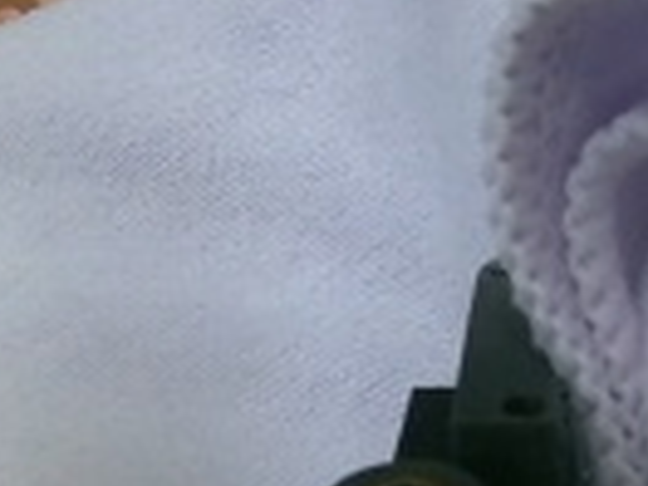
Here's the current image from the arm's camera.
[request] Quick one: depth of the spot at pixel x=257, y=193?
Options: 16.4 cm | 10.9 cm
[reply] 16.4 cm
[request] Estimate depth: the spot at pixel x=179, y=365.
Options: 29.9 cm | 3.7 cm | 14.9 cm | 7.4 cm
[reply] 14.9 cm
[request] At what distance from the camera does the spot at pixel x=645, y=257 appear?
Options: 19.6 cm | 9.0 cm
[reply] 9.0 cm
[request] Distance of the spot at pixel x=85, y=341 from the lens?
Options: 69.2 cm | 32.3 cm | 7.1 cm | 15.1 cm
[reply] 15.1 cm
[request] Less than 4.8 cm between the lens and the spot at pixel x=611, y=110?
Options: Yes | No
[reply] No
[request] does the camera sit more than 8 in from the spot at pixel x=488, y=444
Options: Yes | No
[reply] No
